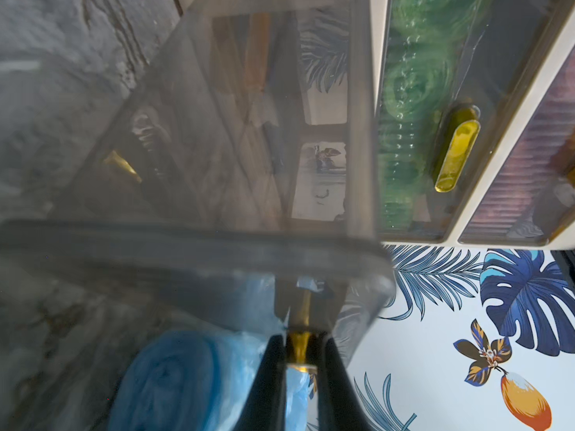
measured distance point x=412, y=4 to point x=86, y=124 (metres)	0.13
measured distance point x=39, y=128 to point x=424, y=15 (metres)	0.14
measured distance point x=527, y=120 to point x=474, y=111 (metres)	0.03
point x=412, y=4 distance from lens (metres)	0.11
